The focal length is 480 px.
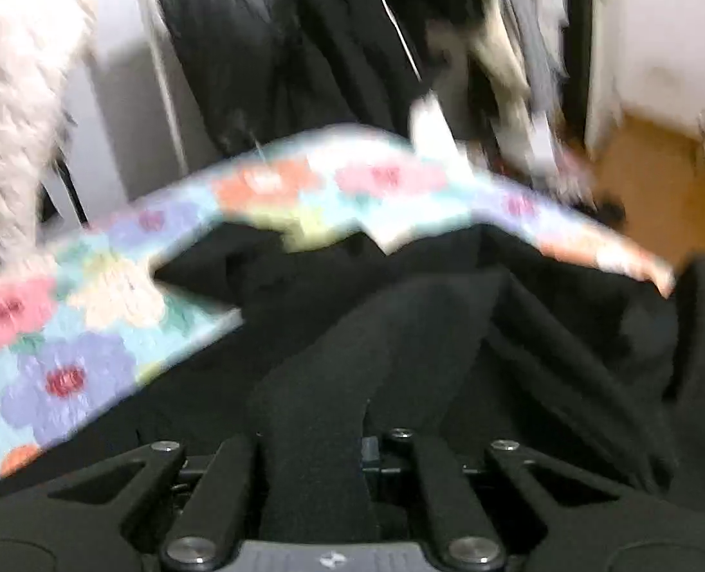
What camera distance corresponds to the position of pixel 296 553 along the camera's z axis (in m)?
0.063

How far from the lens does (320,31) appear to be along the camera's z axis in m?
1.019

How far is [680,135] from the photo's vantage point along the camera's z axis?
236.0 centimetres

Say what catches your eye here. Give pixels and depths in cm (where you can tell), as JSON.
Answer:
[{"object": "floral cover", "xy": [23, 353], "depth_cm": 46.6}, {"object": "black garment", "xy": [549, 346]}]

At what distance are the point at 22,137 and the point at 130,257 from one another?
1.167ft

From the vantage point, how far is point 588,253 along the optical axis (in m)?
0.488

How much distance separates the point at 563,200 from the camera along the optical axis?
1.618m

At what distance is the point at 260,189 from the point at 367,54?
1.939 ft

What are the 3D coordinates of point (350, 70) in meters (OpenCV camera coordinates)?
(-0.001, -0.508, 1.055)

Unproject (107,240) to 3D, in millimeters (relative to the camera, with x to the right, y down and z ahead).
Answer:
(-361, -72, 648)

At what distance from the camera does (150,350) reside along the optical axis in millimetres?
448

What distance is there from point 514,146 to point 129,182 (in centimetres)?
131.6

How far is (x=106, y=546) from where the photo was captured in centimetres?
5.6

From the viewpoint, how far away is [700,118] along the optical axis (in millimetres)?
2195

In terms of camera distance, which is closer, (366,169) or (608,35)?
(366,169)

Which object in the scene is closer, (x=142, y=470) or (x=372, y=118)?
(x=142, y=470)

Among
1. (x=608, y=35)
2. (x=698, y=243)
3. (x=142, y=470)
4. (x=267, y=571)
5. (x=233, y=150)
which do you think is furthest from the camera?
(x=608, y=35)

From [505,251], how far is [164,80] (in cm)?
91.5
